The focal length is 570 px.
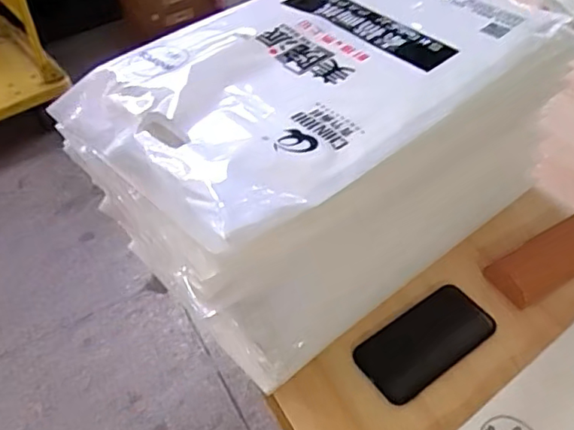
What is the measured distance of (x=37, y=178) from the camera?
1971 millimetres

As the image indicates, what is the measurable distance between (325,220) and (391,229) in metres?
0.097

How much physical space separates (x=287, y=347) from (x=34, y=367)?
48.15 inches

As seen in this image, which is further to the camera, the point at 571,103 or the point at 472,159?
the point at 571,103

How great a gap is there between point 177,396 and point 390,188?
3.606ft

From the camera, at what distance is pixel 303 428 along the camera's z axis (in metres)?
0.547

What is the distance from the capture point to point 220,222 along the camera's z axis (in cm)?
39.2

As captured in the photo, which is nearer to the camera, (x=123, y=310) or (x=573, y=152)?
(x=573, y=152)

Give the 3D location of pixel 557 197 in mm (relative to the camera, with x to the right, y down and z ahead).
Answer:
(351, -23, 718)

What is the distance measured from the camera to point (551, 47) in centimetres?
54.5

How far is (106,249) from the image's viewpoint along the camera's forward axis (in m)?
1.762

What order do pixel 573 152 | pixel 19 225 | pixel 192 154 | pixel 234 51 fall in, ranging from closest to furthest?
pixel 192 154 < pixel 234 51 < pixel 573 152 < pixel 19 225

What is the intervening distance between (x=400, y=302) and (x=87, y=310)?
4.022ft

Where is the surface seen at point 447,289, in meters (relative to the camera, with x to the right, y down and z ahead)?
(0.184, 0.085, 0.642)

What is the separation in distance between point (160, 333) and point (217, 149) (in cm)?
119.6

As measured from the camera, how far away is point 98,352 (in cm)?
153.1

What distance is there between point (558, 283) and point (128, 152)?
0.491 m

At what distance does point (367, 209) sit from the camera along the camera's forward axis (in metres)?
0.492

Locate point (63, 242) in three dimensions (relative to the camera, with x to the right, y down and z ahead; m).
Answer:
(-0.698, 0.085, 1.848)

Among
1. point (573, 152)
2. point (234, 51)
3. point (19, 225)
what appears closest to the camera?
point (234, 51)

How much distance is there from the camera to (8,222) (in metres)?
1.990

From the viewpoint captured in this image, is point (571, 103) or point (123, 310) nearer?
point (571, 103)

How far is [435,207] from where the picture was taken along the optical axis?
589mm
